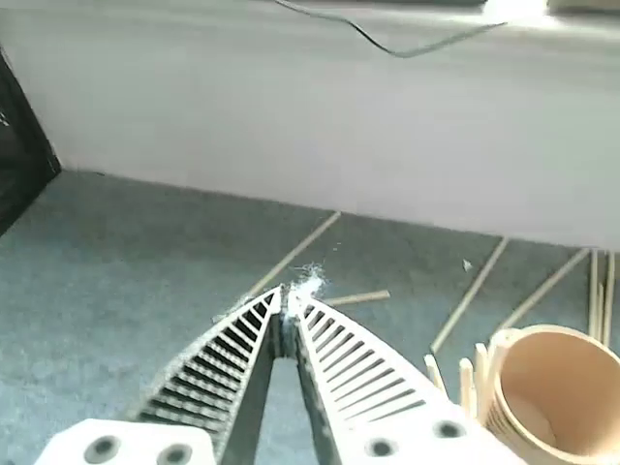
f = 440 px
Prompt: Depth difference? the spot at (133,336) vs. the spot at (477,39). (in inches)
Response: 3.0

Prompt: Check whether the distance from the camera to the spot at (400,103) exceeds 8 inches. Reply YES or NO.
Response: YES.

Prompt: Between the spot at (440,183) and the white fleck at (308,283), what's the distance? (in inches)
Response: 7.9

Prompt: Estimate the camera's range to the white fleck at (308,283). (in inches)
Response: 19.9

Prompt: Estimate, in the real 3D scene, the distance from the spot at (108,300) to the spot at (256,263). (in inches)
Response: 6.7

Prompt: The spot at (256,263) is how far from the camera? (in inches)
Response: 21.3

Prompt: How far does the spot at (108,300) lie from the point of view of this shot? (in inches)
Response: 19.4

